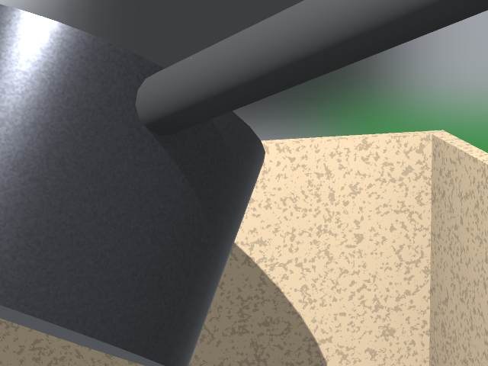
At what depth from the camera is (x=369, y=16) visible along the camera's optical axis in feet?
0.84

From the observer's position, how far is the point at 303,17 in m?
0.27

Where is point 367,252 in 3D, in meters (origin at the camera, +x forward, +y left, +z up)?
(0.532, -0.066, -0.037)

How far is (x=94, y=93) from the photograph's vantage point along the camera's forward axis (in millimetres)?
335

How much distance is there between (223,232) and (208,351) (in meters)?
0.17

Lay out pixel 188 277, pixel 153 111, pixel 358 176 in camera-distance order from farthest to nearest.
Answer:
pixel 358 176, pixel 188 277, pixel 153 111

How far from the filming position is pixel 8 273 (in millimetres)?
321

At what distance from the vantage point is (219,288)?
1.721ft

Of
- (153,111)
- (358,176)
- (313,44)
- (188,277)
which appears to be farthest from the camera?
(358,176)

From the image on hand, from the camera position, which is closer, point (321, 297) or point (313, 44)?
point (313, 44)

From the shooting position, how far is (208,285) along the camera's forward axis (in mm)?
381

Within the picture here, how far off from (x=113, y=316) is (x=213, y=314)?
0.19 m

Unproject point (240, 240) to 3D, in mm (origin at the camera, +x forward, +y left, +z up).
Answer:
(520, 2, -30)

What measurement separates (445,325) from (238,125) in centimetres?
20.6

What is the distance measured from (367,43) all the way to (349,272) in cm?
28.4

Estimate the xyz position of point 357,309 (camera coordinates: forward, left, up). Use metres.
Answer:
(0.538, -0.061, -0.069)

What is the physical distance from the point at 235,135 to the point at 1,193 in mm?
93

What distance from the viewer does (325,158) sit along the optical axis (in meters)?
0.52

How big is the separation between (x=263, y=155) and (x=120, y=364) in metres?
0.18

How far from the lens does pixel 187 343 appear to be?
376 millimetres

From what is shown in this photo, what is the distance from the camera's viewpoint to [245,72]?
0.970ft

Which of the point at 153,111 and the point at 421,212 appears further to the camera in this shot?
the point at 421,212
